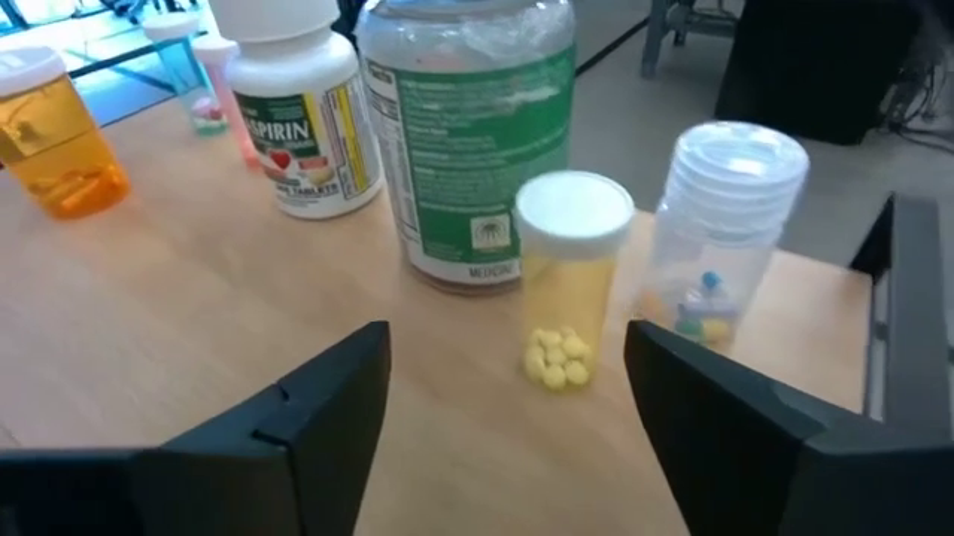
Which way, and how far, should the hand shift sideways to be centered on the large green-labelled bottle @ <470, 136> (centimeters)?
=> left by 1.1 cm
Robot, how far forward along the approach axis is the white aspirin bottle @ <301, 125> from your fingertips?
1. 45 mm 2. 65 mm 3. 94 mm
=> 3.
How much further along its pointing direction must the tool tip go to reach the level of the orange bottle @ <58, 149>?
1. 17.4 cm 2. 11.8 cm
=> 2.
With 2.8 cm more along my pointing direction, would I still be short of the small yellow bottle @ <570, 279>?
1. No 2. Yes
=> 1.
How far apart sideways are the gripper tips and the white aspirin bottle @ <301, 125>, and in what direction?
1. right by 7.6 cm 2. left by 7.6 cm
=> 2.
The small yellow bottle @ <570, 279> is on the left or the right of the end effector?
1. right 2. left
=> 1.
